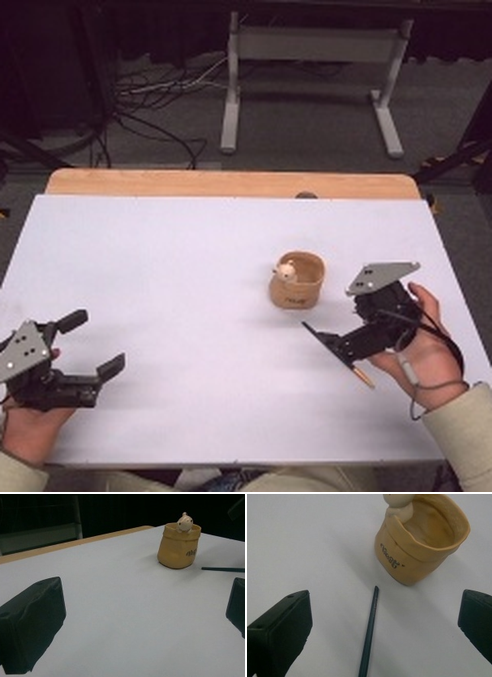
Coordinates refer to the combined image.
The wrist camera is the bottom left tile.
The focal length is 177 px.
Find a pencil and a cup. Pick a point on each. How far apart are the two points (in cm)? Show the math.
Pencil: pixel (233, 569), depth ≈ 37.4 cm
Cup: pixel (178, 550), depth ≈ 34.9 cm
Difference across the image ≈ 12.8 cm
Depth difference = 37.4 - 34.9 = 2.5 cm
Straight-line distance = √(difference across the image² + depth difference²) = √(12.8² + 2.5²) = 13.0 cm
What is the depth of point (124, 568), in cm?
36.1
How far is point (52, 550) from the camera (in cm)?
47.5
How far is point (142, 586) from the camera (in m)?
0.305
